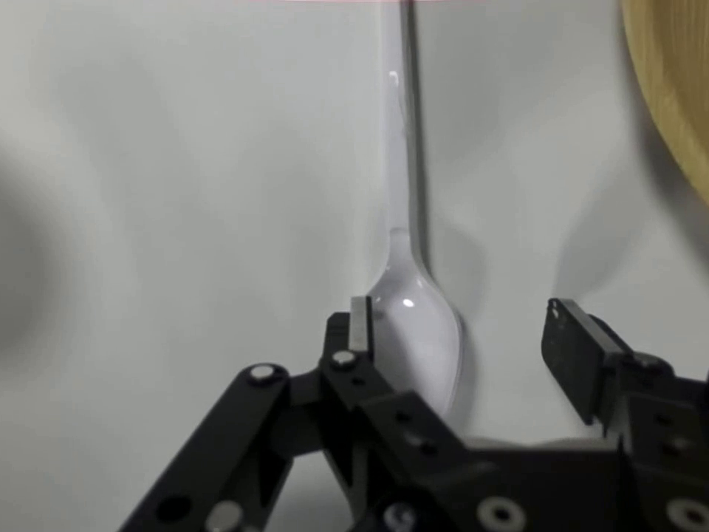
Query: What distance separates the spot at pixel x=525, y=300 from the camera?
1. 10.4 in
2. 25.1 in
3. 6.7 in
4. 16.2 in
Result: 3
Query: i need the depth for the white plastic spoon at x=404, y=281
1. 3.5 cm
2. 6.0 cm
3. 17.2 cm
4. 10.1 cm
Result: 3
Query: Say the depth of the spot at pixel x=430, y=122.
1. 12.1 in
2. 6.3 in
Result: 2
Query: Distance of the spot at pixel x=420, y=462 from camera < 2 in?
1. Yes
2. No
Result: 2
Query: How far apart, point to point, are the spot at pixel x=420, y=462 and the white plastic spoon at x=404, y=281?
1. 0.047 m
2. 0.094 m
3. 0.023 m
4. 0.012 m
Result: 2
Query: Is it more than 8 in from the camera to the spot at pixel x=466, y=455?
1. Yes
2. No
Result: 2
